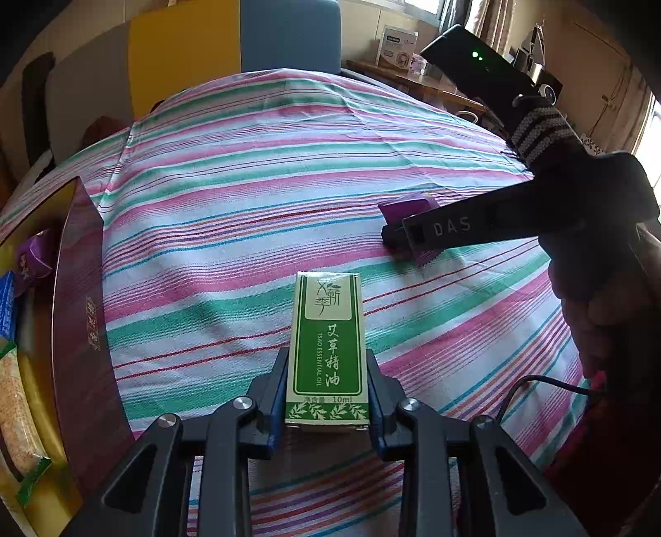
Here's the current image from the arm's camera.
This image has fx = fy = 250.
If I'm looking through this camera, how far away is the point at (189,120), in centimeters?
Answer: approximately 27.5 centimeters
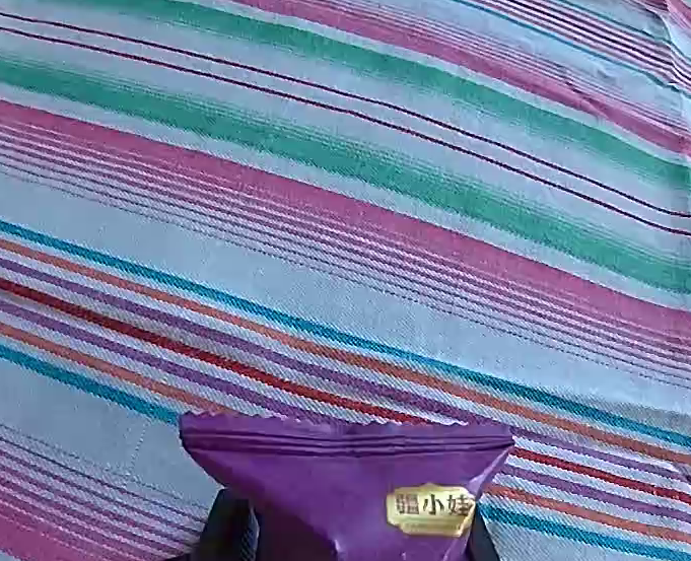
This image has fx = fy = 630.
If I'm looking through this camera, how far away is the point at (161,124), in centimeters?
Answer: approximately 16.7 centimeters
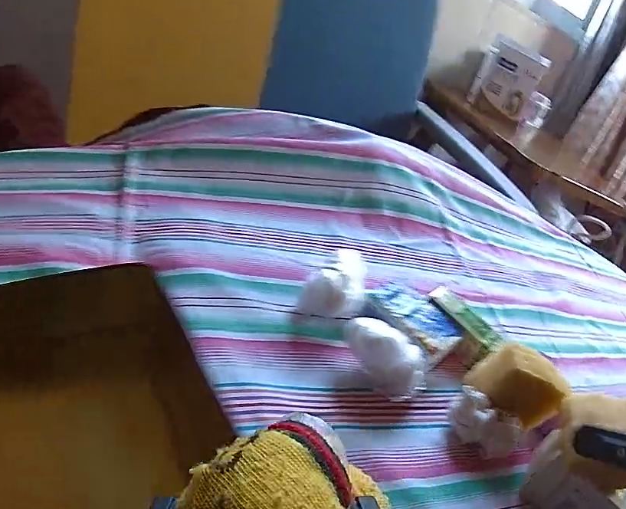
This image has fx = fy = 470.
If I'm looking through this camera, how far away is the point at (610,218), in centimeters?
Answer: approximately 121.0 centimeters
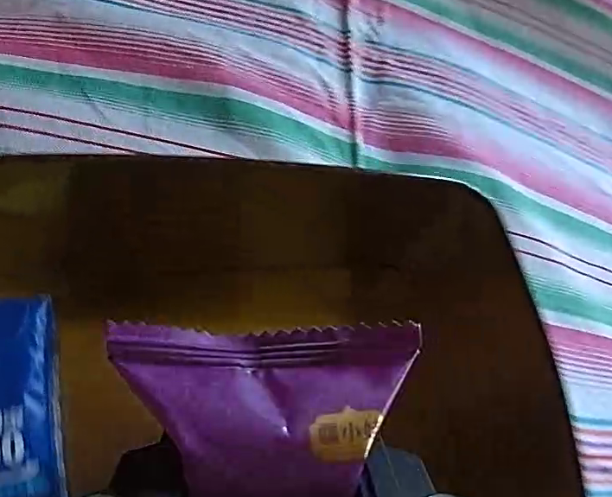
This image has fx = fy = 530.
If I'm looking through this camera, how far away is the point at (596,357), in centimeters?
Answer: approximately 20.6 centimeters
